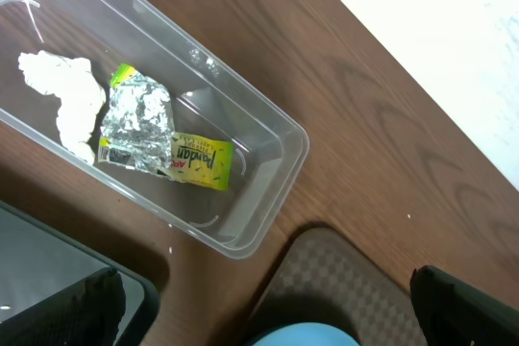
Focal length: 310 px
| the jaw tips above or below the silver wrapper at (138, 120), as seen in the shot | below |
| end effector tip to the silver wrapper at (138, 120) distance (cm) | 24.9 |
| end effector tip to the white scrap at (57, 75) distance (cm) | 28.1 |
